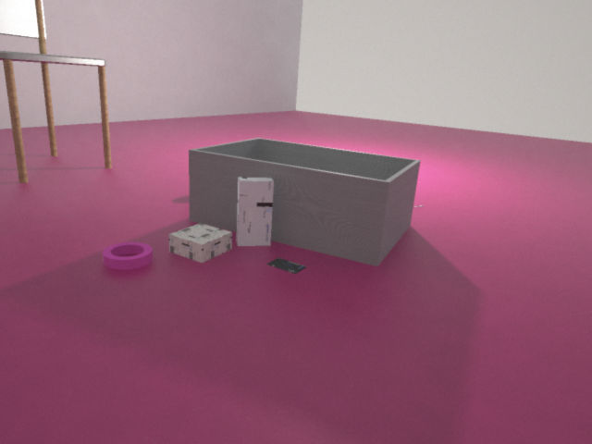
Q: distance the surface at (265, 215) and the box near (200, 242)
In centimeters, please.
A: Around 19.8 centimeters, point to point.
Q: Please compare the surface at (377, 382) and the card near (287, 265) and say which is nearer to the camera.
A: It's the surface at (377, 382).
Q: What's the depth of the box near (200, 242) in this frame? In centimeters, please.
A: Looks like 104.9 centimeters.
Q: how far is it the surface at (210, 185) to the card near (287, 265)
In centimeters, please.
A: About 37.5 centimeters, straight-line.
